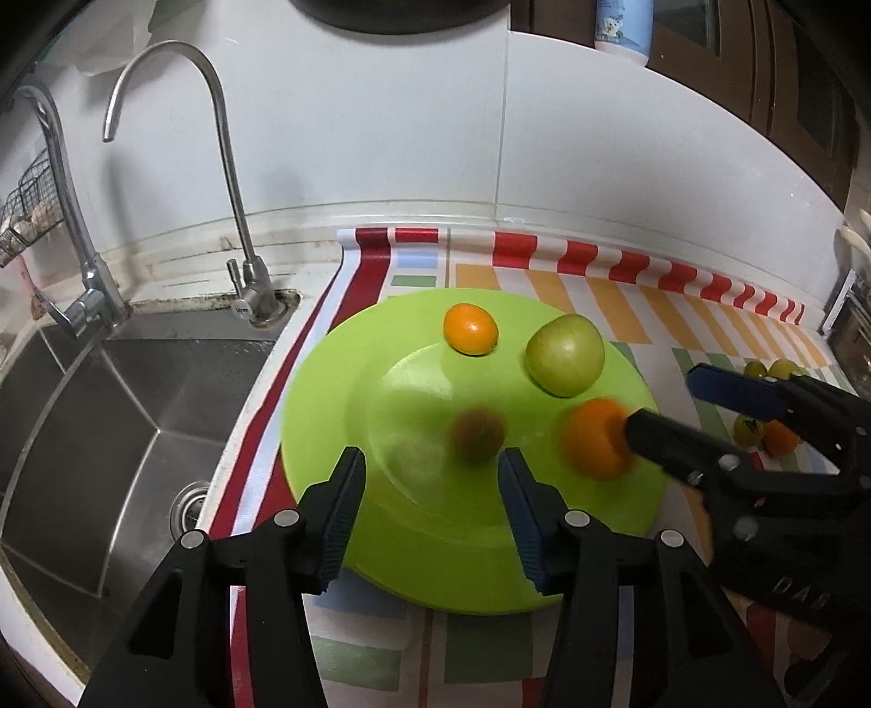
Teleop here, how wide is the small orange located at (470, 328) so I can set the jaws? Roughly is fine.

35 mm or so.

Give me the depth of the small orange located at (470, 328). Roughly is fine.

It's roughly 209 mm from the lens.

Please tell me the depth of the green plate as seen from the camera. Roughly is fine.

Somewhere near 201 mm.

